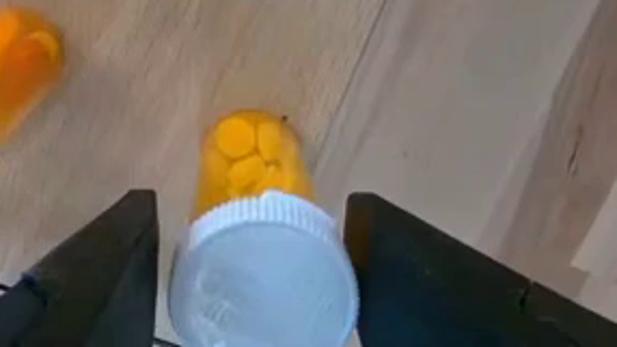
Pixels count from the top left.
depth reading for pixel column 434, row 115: 313 millimetres
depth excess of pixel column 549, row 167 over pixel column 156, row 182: 171 millimetres
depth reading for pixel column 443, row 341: 80 millimetres
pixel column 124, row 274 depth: 75 millimetres
